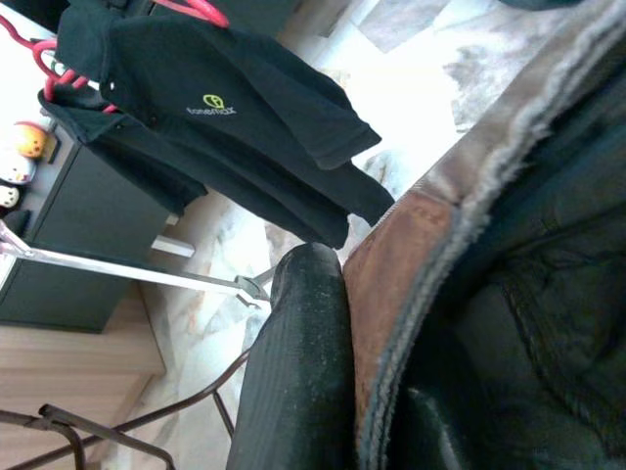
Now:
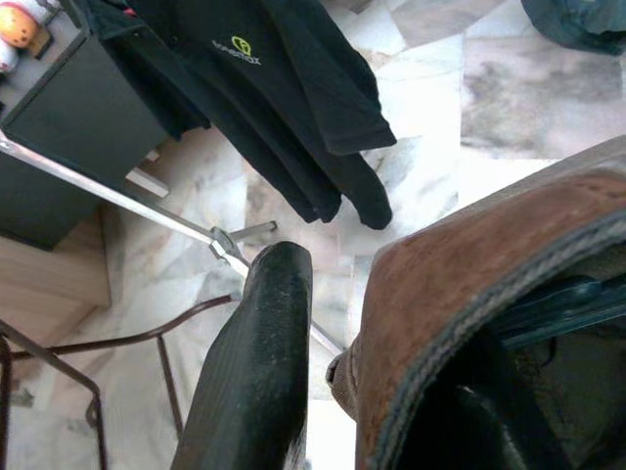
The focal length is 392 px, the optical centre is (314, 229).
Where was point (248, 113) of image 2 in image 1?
[238, 163]
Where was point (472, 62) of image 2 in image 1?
[448, 51]
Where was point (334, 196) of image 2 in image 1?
[341, 222]
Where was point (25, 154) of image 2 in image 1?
[49, 256]
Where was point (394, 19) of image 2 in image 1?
[363, 32]
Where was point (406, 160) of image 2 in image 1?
[408, 162]
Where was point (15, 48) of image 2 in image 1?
[31, 158]
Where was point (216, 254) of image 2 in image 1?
[245, 301]
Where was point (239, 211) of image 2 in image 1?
[262, 252]
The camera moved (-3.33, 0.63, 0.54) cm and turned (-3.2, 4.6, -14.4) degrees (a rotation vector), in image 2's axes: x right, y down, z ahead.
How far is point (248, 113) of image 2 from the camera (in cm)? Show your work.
In image 1: (238, 163)
Lens distortion: small
With the camera's turn undone = (238, 163) rotated by (3.2, -4.6, 14.4) degrees = (226, 118)
Shift in x = 226 - 248 = -22 px
Pixels from centre = 226 - 314 = -88 px
Depth = (focal length * move right - pixels from centre * move ahead) / shift = (392 * (-3.33) - (-88) * 0.54) / (-22) = (-1305.36 - (-47.52)) / (-22) = -1257.84 / (-22) = 57.2 cm
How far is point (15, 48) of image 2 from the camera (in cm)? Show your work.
In image 1: (31, 158)
Lens distortion: small
With the camera's turn undone = (31, 158) rotated by (3.2, -4.6, 14.4) degrees = (7, 52)
Shift in x = 7 - 15 = -8 px, too small to triangulate
Depth ≈ 116.3 cm
